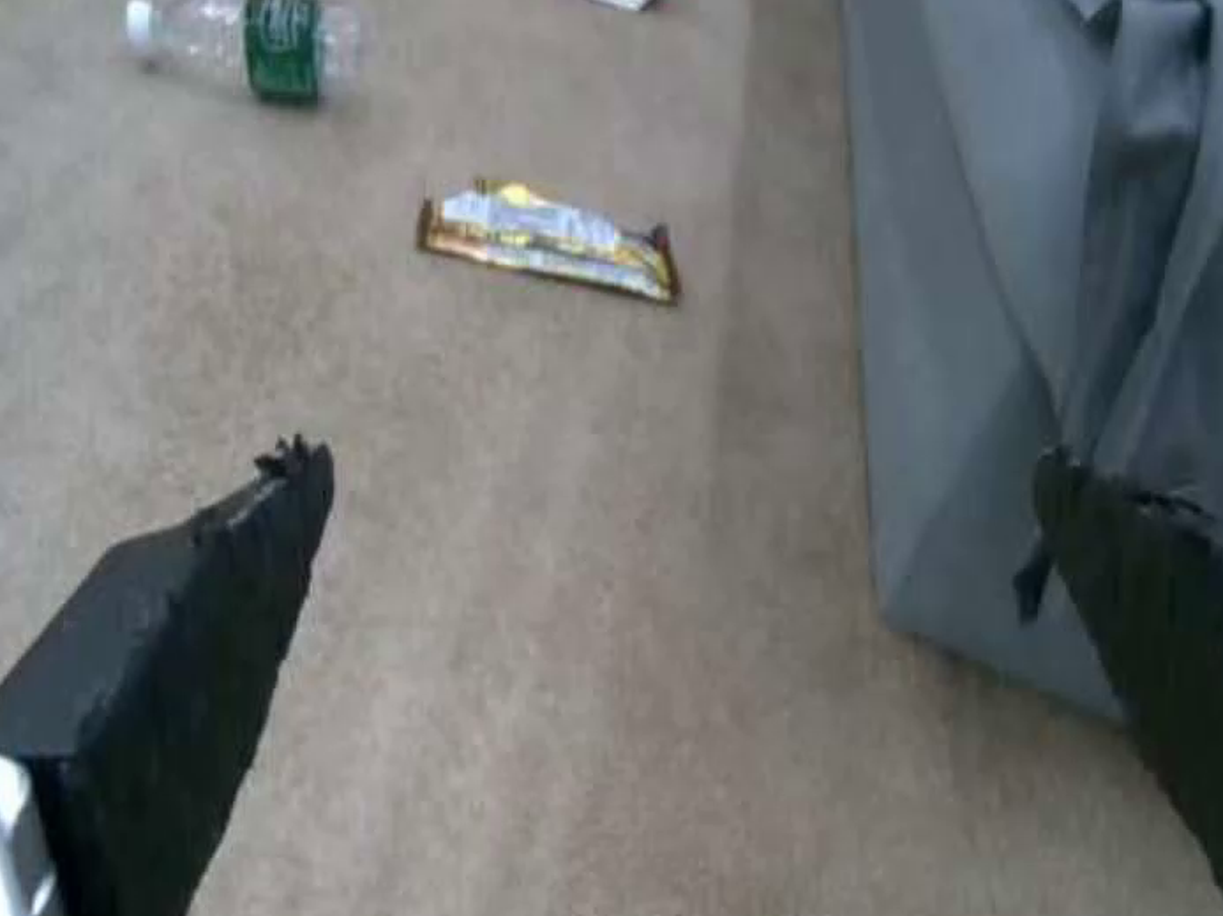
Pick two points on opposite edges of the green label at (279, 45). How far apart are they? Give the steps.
Physical size ~ 5.6 cm
Opposite edges: (243, 45), (316, 46)
Size in pixels = sqrt((316 - 243)**2 + (46 - 45)**2) = 73 px
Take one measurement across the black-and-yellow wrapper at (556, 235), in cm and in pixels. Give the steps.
Physical size ~ 20.3 cm
Opposite edges: (422, 207), (670, 259)
Size in pixels = sqrt((670 - 422)**2 + (259 - 207)**2) = 253 px
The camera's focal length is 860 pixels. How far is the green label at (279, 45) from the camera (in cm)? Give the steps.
Depth = focal length * physical size / size in pixels = 860 * 5.6 / 73 = 66.0 cm
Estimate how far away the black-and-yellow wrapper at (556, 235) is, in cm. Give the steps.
Depth = focal length * physical size / size in pixels = 860 * 20.3 / 253 = 69.0 cm
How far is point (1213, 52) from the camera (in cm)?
33.8
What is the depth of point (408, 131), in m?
0.74
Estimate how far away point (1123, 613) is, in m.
0.11
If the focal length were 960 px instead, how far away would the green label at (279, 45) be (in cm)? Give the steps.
Depth = focal length * physical size / size in pixels = 960 * 5.6 / 73 = 73.6 cm
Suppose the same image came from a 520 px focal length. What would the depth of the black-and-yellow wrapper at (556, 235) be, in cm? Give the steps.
Depth = focal length * physical size / size in pixels = 520 * 20.3 / 253 = 41.7 cm
